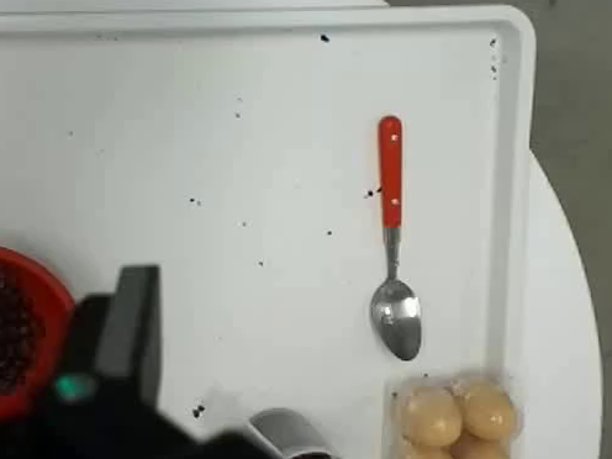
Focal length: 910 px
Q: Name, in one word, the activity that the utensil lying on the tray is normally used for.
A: Eating
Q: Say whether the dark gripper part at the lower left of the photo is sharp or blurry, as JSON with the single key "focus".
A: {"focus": "blurry"}
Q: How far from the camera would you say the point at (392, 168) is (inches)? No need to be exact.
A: 28
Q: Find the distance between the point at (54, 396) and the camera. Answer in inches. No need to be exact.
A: 4
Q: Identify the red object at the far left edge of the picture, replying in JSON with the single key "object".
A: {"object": "bowl"}
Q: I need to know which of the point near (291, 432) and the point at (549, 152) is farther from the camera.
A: point at (549, 152)
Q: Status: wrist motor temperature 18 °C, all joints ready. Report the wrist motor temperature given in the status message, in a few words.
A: 18 °C
